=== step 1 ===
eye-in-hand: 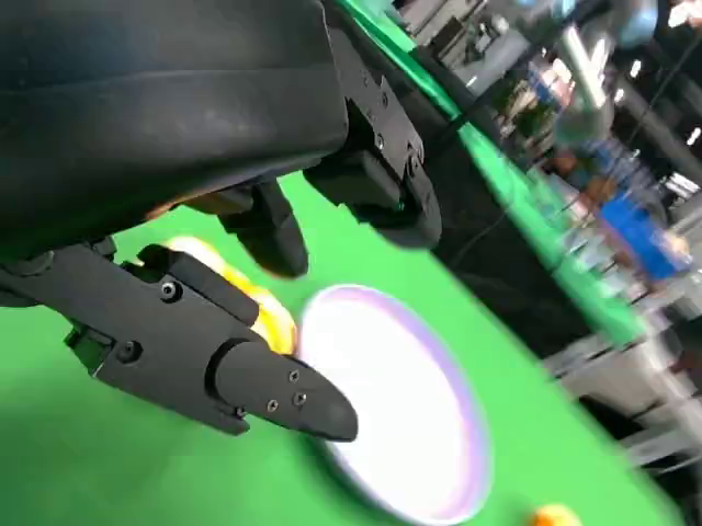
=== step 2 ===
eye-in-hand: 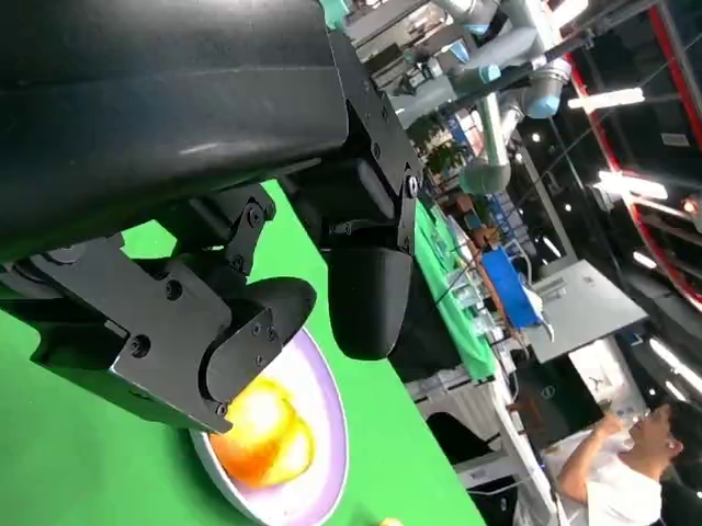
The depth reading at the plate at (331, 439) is 41cm.
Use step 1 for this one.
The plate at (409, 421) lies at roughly 35cm from the camera.
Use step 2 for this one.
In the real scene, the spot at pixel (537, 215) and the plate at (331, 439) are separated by 520cm, point to point.
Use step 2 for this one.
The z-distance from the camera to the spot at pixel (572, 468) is 140cm.
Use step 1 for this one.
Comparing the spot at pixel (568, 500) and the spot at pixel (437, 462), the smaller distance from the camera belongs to the spot at pixel (437, 462).
